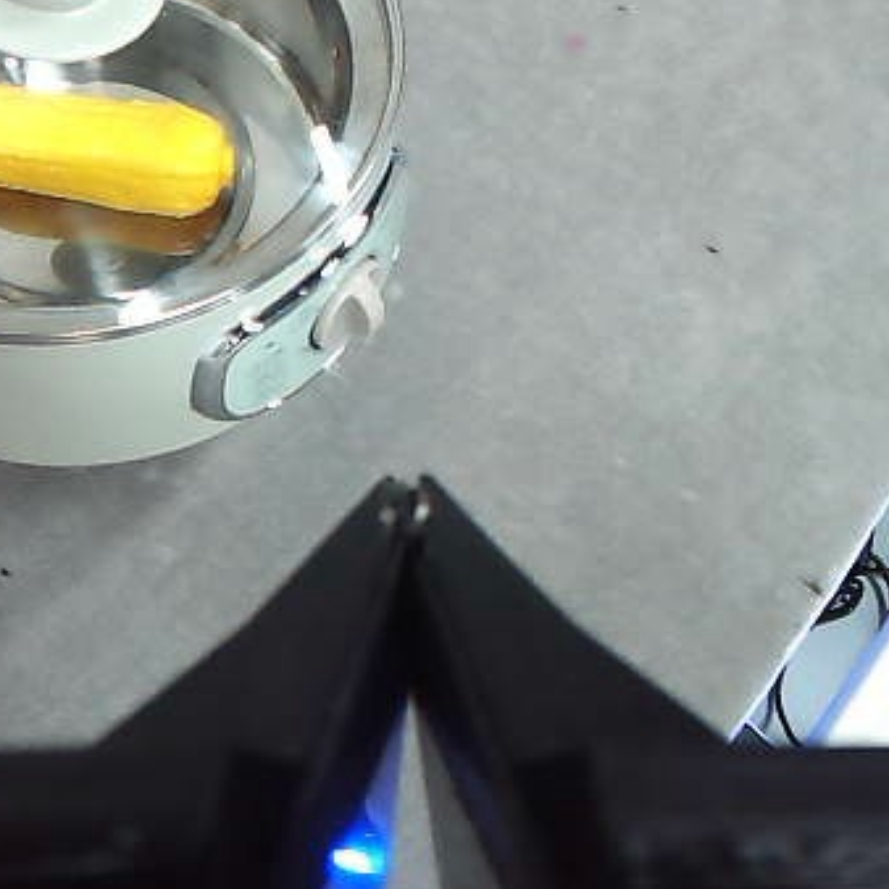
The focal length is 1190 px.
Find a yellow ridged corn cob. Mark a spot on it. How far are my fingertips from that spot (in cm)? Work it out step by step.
Where the fingertips would meet: at (405, 516), depth ~ 13.3 cm
Yellow ridged corn cob: at (114, 153), depth ~ 44.9 cm
Forward = object depth - fingertip depth = 44.9 - 13.3 = 31.6 cm
Right of the fingertips ~ -11.0 cm
Down from the fingertips ~ -7.3 cm
Total distance = sqrt(forward**2 + right**2 + down**2) = sqrt(31.6**2 + (-11.0)**2 + (-7.3)**2) = 34.2 cm
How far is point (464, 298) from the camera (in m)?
0.55
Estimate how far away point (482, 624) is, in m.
0.10
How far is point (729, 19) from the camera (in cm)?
63.9
